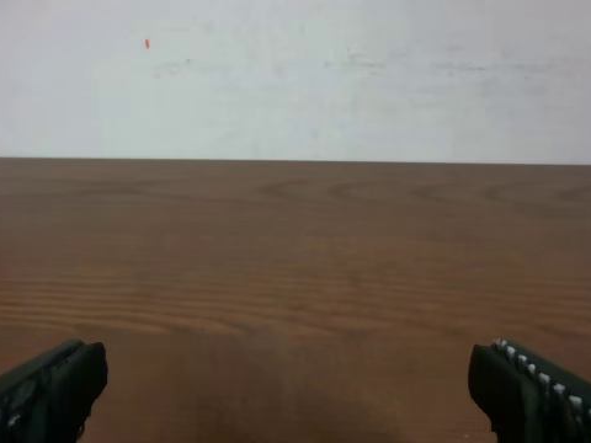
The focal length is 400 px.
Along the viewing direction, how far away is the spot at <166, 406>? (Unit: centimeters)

approx. 26.4 centimeters

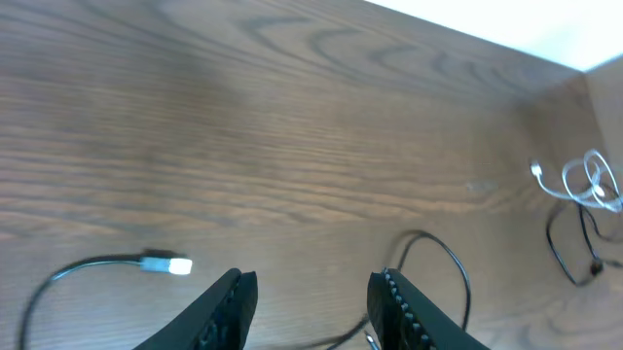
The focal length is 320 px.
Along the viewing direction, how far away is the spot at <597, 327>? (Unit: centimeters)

approx. 58.1 centimeters

